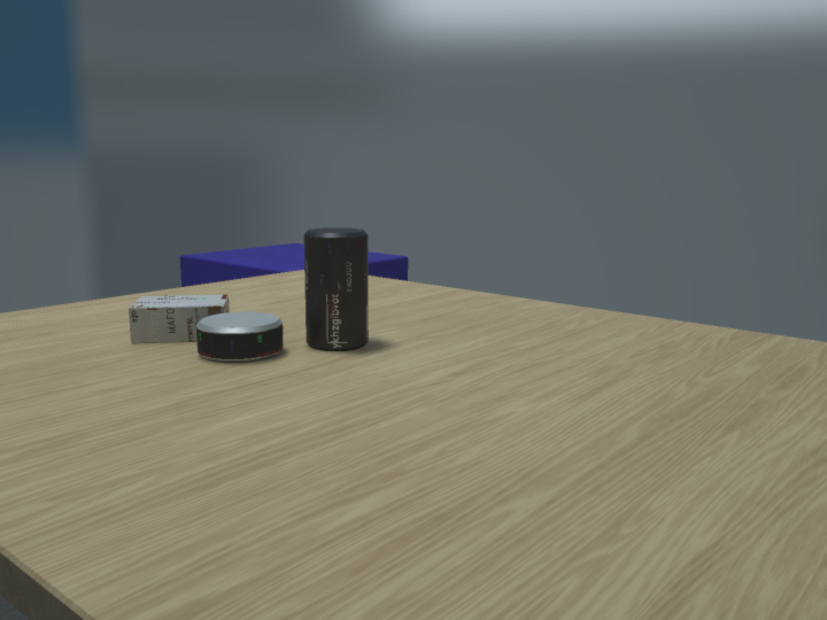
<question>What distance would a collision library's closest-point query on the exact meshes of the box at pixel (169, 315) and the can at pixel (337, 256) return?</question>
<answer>9cm.</answer>
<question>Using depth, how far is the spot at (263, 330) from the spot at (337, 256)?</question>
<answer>10cm.</answer>
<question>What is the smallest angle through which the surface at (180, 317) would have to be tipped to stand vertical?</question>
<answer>0°.</answer>
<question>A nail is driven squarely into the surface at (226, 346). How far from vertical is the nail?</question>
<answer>90°.</answer>
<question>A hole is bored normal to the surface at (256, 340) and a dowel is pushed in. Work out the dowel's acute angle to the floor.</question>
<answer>0°.</answer>
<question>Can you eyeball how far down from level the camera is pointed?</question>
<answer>12°.</answer>
